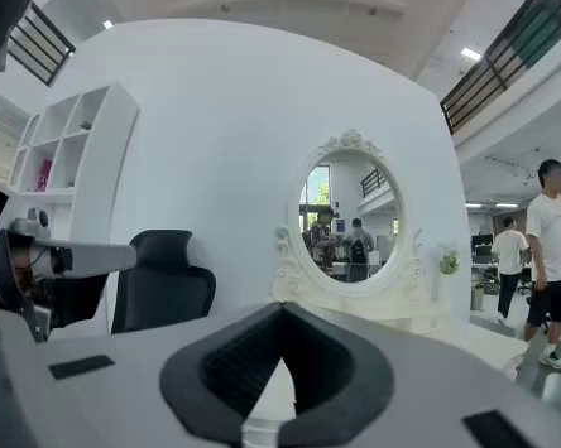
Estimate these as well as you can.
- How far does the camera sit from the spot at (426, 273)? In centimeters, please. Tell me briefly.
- In this image, the depth of the spot at (426, 273) is roughly 70.0 centimeters.
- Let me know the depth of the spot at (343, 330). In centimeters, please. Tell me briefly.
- Seen from the camera, the spot at (343, 330) lies at a depth of 7.7 centimeters.
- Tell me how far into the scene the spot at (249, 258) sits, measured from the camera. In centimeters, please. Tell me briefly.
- The distance between the lens and the spot at (249, 258) is 77.2 centimeters.
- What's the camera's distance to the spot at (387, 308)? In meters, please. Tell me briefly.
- In this image, the depth of the spot at (387, 308) is roughly 0.692 meters.
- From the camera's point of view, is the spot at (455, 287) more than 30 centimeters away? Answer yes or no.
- Yes.
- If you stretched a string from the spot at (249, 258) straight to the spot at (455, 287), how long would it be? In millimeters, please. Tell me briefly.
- The 3D distance between the spot at (249, 258) and the spot at (455, 287) comes to 911 millimeters.
